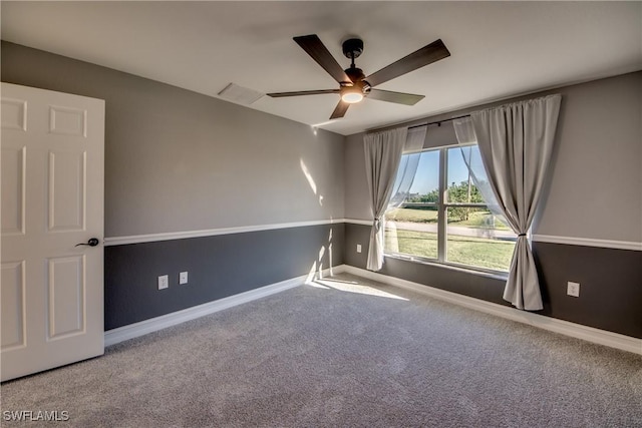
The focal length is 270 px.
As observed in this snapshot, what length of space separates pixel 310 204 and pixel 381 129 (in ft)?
5.24

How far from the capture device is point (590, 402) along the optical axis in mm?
1720

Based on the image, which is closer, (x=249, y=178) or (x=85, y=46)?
(x=85, y=46)

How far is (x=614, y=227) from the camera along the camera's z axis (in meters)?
2.38

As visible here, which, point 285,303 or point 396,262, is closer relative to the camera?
point 285,303

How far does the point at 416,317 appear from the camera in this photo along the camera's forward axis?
294cm

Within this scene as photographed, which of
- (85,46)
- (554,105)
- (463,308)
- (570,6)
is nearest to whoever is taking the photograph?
(570,6)

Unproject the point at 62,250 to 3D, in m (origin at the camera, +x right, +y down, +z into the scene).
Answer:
(-1.94, 0.27, 2.01)

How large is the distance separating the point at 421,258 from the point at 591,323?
173cm

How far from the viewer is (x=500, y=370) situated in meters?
2.04

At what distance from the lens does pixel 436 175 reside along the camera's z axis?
3.60m

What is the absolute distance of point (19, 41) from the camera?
196 centimetres

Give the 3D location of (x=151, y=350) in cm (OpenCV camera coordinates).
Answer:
(-143, 116, 227)

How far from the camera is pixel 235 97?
117 inches

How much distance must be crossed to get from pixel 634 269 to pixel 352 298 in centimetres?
264

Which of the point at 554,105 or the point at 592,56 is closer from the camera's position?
the point at 592,56

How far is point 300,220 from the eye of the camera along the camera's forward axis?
3973mm

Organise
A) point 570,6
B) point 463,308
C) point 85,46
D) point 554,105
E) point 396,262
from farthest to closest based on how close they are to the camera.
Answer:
point 396,262 > point 463,308 > point 554,105 > point 85,46 > point 570,6

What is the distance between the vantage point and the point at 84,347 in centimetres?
210

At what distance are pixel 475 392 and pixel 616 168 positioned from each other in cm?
232

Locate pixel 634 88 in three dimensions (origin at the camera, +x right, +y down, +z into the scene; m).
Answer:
(2.68, -1.07, 2.29)

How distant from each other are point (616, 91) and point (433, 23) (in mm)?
1989

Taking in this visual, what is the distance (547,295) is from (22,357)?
14.6ft
